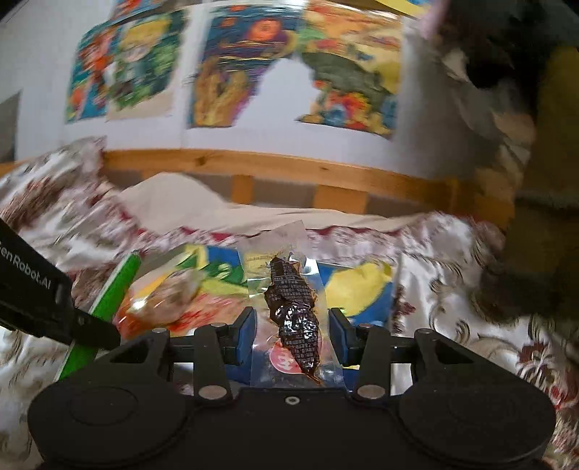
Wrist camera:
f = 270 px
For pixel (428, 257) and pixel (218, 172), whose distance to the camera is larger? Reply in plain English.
Of pixel (428, 257) and pixel (218, 172), the one with the larger depth is pixel (218, 172).

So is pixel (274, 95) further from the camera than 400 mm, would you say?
yes

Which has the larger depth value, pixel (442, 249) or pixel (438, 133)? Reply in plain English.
Between pixel (442, 249) and pixel (438, 133), the object deeper in the scene is pixel (438, 133).

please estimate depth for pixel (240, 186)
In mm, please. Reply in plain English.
From the lens, pixel (240, 186) is about 578 mm away.

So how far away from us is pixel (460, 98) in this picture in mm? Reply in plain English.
The range from the camera to pixel (460, 98) is 419 mm.

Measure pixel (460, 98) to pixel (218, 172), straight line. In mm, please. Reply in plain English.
Pixel (460, 98) and pixel (218, 172) sit about 556 mm from each other.

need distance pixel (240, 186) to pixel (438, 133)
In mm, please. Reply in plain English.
The segment joining pixel (240, 186) and pixel (438, 133) has a length of 487 mm.

